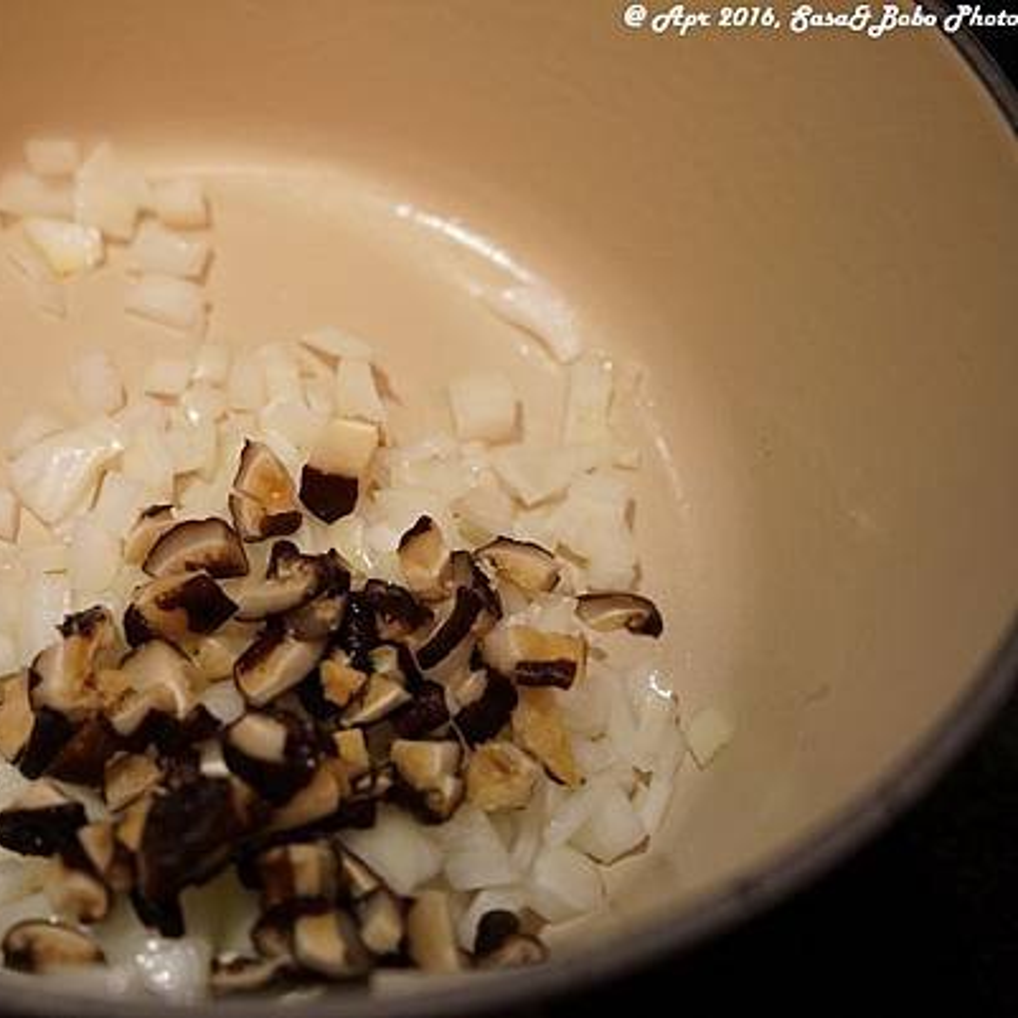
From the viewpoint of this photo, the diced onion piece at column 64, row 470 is 0.378 m away.
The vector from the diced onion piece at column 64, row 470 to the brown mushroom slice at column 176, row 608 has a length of 0.048 m.
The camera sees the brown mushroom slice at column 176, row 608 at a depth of 0.338 m.
